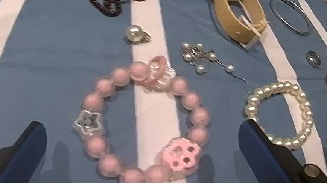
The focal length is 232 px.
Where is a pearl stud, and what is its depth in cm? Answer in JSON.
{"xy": [136, 32], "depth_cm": 18.2}
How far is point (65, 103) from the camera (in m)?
0.142
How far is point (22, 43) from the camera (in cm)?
16.6
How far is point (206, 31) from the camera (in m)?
0.210
